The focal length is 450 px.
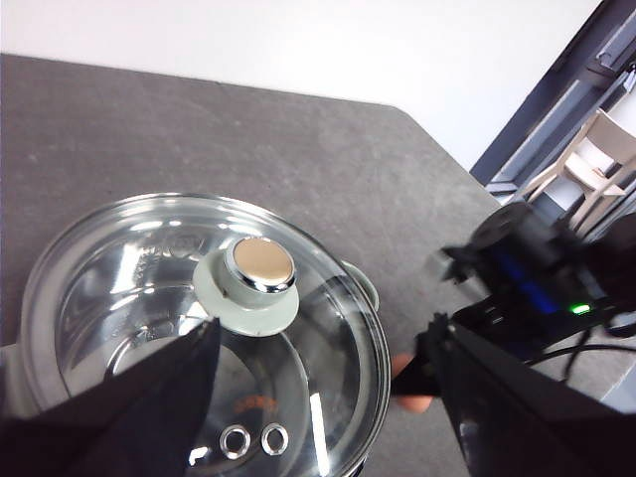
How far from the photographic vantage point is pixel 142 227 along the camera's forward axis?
331 mm

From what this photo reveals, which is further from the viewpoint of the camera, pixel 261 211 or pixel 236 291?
pixel 261 211

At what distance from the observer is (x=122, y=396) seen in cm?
8.6

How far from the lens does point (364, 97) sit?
3.563 feet

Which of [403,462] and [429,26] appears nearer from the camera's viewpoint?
[403,462]

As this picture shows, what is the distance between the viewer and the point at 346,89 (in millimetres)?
1032

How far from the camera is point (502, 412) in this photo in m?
0.089

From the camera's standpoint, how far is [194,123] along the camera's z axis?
0.696 m

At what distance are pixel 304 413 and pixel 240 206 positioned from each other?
0.181m

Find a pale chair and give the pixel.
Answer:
(606, 149)

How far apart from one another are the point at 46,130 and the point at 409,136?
769 mm

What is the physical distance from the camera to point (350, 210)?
0.730 metres

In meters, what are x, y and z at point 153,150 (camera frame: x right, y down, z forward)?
(-0.230, -0.119, 0.606)

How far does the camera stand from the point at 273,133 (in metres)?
0.791

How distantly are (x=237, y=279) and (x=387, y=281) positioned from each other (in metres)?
0.409

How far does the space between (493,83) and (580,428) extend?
1.404 metres

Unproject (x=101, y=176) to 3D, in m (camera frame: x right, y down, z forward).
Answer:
(-0.261, -0.074, 0.529)

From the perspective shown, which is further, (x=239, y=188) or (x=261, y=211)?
(x=239, y=188)
